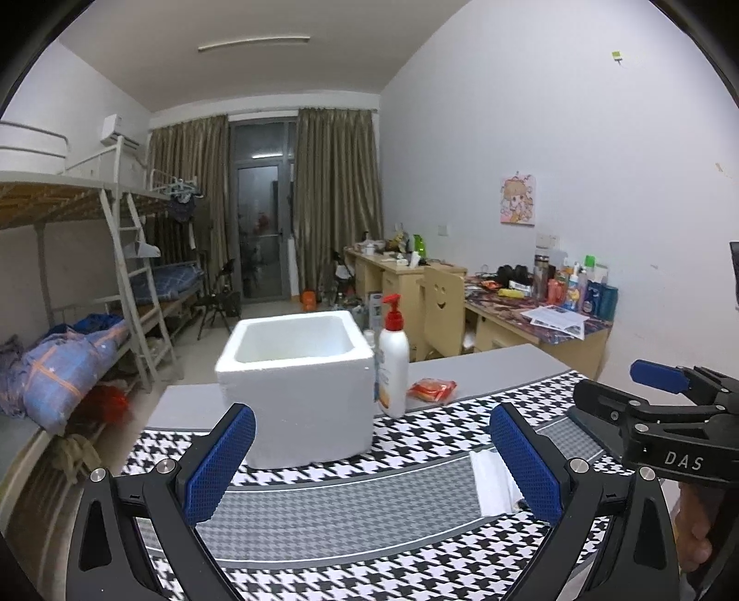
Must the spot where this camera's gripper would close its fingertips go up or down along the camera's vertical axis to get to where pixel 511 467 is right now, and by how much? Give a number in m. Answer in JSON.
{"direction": "down", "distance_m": 0.018}

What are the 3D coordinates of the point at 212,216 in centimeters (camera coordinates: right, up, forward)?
(-207.5, 137.6, 311.7)

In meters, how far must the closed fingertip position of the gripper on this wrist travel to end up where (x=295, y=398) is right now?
0.197

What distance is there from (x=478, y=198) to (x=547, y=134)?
760 millimetres

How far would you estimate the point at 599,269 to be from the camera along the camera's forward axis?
971 millimetres

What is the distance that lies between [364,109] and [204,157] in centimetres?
230.6

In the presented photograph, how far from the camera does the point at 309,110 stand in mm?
3027

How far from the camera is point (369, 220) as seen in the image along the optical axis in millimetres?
3748

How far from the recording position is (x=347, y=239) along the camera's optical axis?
375.4 cm

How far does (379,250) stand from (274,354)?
265.9 cm

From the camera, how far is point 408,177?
9.241 feet

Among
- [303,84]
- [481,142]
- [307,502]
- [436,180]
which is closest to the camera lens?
[307,502]

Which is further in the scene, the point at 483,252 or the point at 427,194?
the point at 427,194

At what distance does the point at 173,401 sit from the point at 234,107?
4.089m

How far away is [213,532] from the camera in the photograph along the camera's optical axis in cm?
22.0

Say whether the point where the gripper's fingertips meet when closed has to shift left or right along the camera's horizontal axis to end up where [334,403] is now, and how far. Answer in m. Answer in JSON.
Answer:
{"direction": "left", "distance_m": 0.042}

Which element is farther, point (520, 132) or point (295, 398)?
point (520, 132)

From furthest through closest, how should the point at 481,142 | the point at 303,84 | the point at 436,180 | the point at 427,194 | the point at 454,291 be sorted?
the point at 303,84
the point at 427,194
the point at 436,180
the point at 481,142
the point at 454,291

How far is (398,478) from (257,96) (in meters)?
4.389

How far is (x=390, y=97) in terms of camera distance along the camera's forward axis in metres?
2.897

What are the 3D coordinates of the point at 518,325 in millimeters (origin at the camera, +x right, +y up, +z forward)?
(491, -12, 864)

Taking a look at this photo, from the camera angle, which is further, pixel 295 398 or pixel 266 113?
pixel 266 113

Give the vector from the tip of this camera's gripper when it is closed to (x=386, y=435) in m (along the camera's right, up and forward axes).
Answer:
(0.023, -0.138, 0.281)

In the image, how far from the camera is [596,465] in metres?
0.288

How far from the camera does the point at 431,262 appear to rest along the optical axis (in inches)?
90.90

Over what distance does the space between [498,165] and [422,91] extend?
58.46 inches

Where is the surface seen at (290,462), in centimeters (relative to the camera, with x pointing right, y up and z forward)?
(-10.8, -18.6, 33.5)
